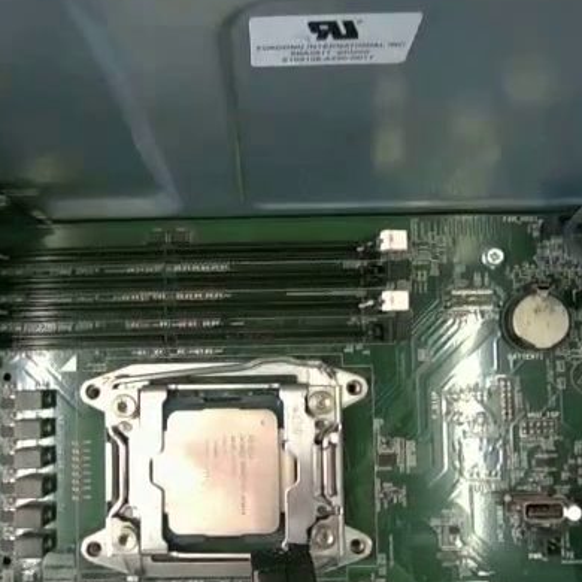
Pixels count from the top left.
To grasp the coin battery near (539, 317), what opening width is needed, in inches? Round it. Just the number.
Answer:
1
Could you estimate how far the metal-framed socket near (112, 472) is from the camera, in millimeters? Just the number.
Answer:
208
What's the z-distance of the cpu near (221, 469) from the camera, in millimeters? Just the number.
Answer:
204
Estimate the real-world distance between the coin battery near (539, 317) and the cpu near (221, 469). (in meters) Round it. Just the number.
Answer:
0.12
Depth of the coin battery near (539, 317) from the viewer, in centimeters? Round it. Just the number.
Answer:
21
